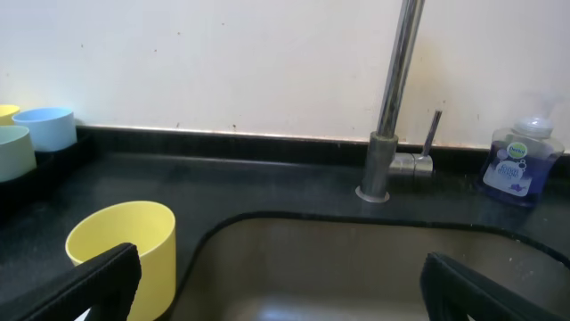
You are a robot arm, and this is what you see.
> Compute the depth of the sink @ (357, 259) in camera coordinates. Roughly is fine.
36 centimetres
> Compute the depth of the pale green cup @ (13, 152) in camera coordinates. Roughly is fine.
36 centimetres
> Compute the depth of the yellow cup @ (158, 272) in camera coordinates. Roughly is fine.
22 centimetres
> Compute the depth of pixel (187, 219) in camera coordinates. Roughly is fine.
35 centimetres
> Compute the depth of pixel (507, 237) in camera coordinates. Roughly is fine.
35 centimetres
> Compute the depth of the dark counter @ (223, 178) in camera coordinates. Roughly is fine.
43 centimetres
